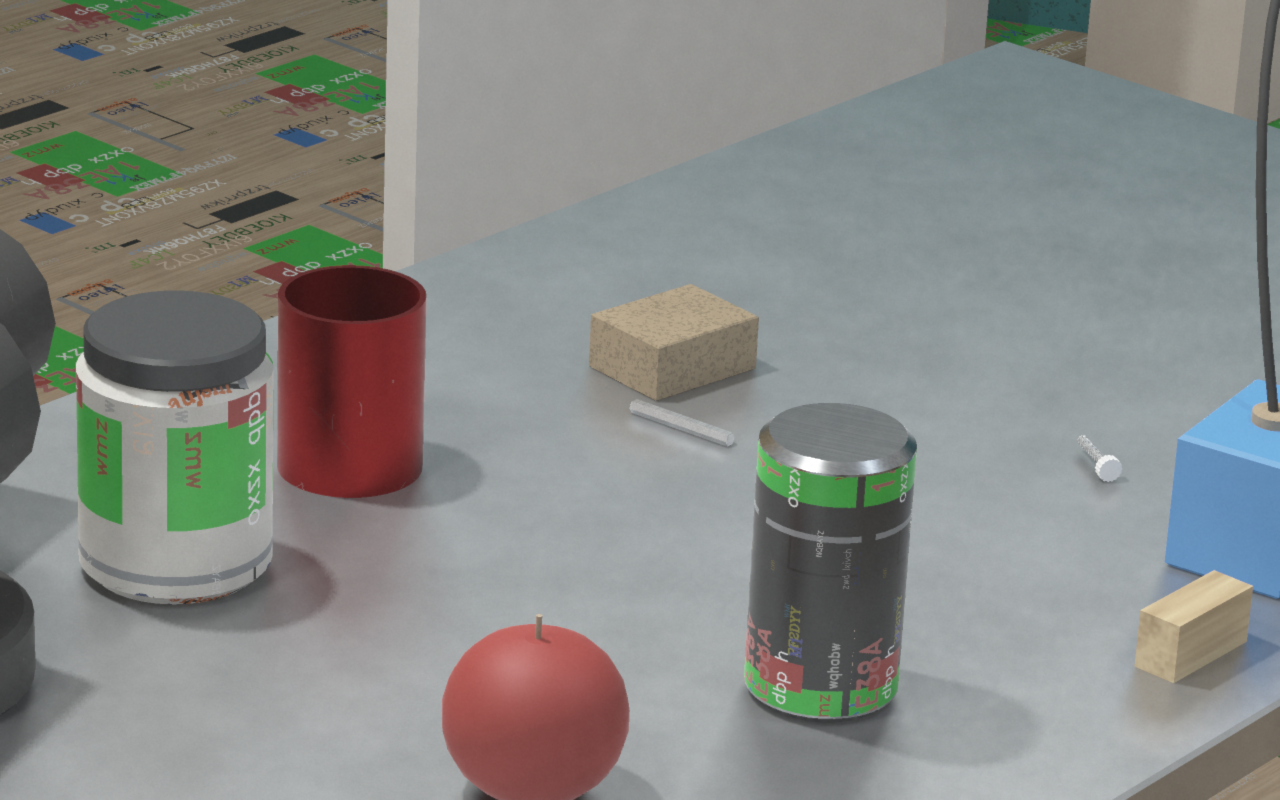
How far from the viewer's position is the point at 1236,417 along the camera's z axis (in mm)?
1903

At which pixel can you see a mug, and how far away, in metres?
[351,380], 1.913 metres

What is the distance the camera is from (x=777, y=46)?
3.893m

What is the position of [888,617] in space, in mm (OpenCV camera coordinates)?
(104, 91, 1750)

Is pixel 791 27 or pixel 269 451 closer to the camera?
pixel 269 451

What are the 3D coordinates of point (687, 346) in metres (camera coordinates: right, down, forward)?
(0.023, -0.026, 2.051)

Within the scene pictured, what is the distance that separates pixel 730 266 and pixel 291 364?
1.175 ft

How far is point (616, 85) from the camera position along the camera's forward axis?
12.233 ft

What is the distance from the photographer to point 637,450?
1.999 meters

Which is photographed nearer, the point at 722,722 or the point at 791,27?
the point at 722,722

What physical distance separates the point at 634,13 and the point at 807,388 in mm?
1681

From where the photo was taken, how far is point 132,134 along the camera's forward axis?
4.894m

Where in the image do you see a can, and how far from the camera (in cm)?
(829, 561), 172.7 cm

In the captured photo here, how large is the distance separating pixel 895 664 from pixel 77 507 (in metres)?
0.401

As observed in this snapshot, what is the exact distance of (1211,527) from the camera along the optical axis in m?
1.890

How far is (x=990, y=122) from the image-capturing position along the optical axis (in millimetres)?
2422

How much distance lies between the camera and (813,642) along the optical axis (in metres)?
1.744

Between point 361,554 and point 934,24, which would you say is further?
point 934,24

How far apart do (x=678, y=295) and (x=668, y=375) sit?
0.207 ft
